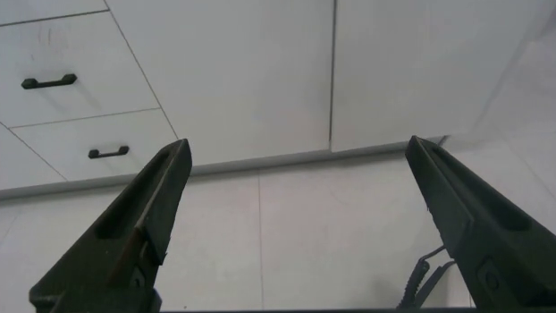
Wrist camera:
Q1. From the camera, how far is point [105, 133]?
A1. 72.3 centimetres.

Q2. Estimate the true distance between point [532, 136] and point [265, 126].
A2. 86.2 centimetres.

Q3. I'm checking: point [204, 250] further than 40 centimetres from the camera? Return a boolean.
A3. True

